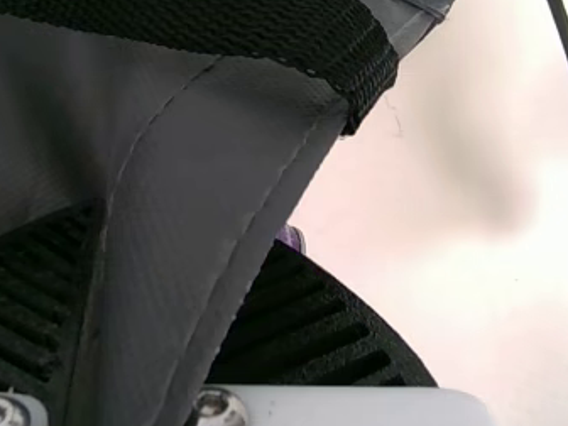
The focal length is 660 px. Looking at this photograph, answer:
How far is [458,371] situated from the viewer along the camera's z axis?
44.1 cm

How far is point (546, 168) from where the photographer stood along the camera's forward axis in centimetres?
51.2

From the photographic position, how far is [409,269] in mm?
431

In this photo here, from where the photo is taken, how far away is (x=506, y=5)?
0.52m

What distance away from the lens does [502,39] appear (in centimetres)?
50.8

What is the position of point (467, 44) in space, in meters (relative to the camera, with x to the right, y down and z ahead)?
(0.130, -0.122, 0.488)

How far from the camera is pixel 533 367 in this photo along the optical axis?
1.560ft

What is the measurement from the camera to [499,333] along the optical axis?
463 mm

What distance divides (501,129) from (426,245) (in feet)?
0.38

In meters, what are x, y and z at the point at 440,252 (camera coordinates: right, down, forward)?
(0.099, 0.025, 0.446)

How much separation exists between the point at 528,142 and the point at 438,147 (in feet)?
0.28

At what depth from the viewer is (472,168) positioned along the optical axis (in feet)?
1.55

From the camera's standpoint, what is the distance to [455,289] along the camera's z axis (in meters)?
0.45

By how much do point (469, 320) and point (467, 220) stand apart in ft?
0.21

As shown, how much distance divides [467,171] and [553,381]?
0.502 ft

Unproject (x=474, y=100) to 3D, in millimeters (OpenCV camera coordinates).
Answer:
(132, -80, 483)

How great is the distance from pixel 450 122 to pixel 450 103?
13 millimetres
